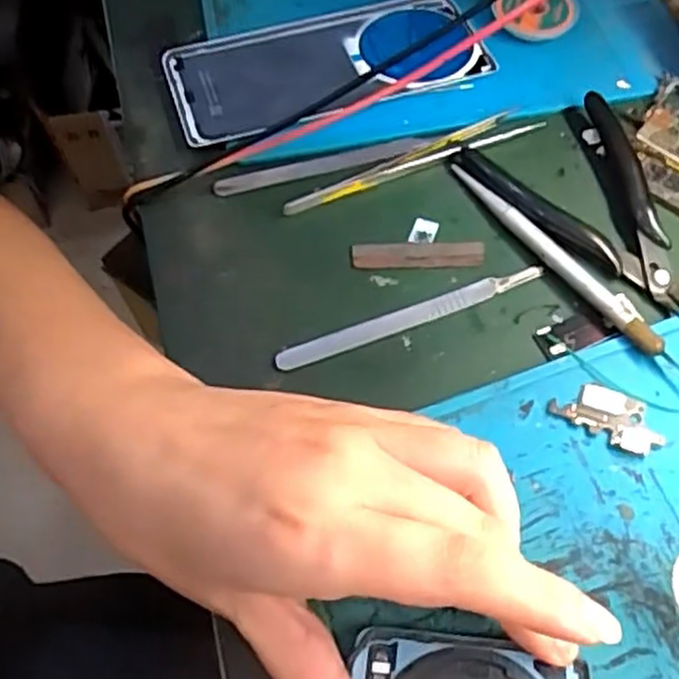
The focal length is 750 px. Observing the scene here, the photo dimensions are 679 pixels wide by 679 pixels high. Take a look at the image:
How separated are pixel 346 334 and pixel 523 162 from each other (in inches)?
5.15

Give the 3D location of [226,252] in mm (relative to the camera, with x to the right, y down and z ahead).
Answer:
(-49, -39, 337)

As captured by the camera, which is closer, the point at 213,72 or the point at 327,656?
the point at 327,656

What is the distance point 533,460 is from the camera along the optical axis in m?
0.273

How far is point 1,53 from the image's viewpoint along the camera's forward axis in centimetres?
148.0

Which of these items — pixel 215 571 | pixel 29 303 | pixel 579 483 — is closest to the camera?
pixel 215 571

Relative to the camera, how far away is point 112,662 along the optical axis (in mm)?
481

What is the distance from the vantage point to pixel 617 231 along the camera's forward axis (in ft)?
1.061

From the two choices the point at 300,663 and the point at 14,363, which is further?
the point at 14,363

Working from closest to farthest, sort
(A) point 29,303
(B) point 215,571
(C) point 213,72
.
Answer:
1. (B) point 215,571
2. (A) point 29,303
3. (C) point 213,72

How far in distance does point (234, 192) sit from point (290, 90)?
0.062 meters

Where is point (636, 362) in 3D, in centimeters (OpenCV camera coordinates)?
(11.9, 0.9, 29.1)

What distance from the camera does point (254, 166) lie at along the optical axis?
0.357 m

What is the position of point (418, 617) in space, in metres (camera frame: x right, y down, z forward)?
(0.026, 0.091, 0.248)

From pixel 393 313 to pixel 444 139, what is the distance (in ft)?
0.332

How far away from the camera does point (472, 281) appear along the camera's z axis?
0.318m

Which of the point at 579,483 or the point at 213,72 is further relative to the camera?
the point at 213,72

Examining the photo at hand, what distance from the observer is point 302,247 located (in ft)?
1.098

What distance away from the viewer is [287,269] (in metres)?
0.329

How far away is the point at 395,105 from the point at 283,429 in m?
0.208

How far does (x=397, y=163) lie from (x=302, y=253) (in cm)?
6.8

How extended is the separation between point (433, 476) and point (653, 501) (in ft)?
0.308

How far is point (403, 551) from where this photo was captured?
20.1 centimetres
